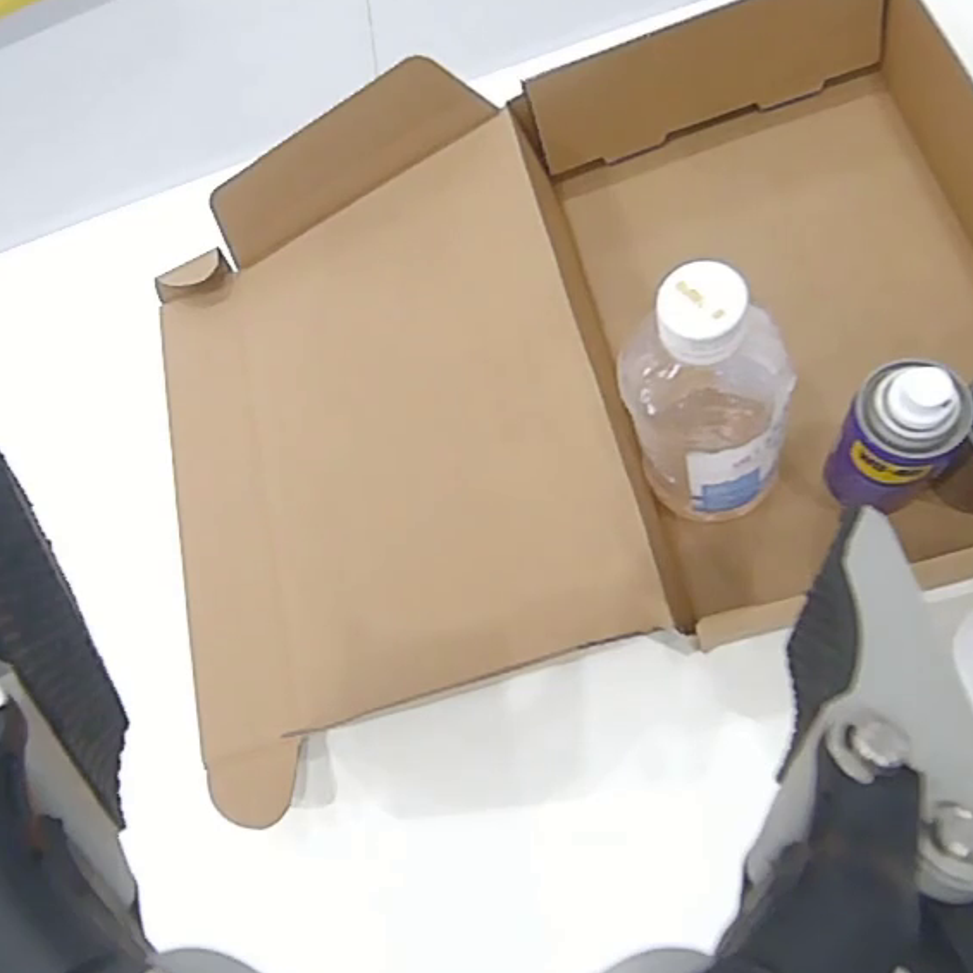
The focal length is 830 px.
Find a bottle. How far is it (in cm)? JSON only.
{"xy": [703, 376], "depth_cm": 29.6}
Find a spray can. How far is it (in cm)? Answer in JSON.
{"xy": [910, 414], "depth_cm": 31.9}
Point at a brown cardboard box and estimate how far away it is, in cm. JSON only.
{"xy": [405, 457], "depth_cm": 44.8}
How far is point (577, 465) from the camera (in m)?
0.399
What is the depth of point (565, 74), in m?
0.460
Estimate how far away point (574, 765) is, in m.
0.420
